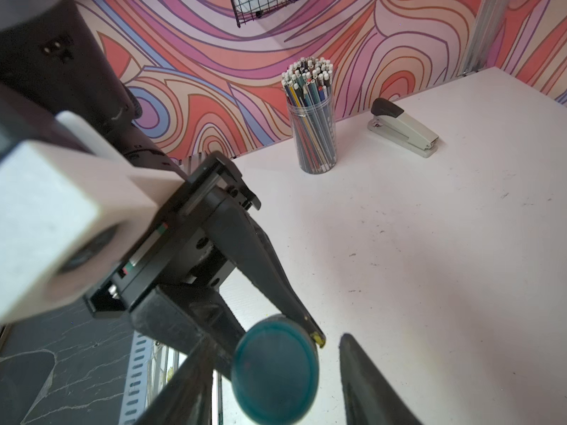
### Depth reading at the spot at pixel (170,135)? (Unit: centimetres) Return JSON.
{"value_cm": 61.7}

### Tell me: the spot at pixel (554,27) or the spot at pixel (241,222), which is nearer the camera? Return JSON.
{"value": "spot at pixel (241,222)"}

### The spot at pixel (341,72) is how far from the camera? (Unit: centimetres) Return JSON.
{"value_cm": 58.6}

